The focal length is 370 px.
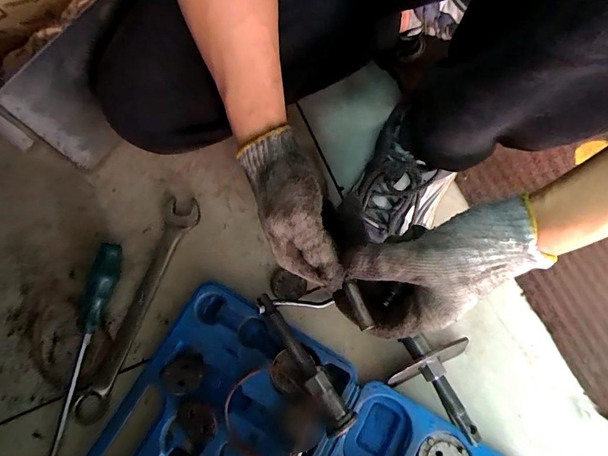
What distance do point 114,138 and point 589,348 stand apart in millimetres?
610

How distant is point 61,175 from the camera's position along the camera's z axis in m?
0.460

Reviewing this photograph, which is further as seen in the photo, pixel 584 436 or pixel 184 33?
pixel 584 436

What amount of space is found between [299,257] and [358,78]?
12.46 inches

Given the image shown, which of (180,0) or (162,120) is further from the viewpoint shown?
(162,120)

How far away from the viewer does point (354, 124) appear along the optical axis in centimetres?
49.0

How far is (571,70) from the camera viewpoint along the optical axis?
0.147m

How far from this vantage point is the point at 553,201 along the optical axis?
246 millimetres

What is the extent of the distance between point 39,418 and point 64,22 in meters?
0.392

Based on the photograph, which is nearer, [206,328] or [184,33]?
[184,33]

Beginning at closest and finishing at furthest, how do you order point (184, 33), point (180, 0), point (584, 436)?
1. point (180, 0)
2. point (184, 33)
3. point (584, 436)

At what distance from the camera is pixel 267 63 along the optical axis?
0.996 ft

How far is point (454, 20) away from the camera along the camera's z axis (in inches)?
18.81

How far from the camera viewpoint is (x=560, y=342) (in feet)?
1.336

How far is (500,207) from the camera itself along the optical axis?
0.867 ft

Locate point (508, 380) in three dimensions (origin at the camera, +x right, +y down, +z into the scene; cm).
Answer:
(22.3, 16.6, 39.9)

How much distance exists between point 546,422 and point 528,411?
20 millimetres

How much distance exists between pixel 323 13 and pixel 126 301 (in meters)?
0.369

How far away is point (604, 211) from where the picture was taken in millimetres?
223

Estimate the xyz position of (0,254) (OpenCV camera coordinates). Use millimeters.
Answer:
(-352, 30, 426)

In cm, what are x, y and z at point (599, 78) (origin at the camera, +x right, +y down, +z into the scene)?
(11.6, -5.9, 14.4)

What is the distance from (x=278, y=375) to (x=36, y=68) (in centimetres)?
37.2

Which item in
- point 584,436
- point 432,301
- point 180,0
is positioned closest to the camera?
point 432,301
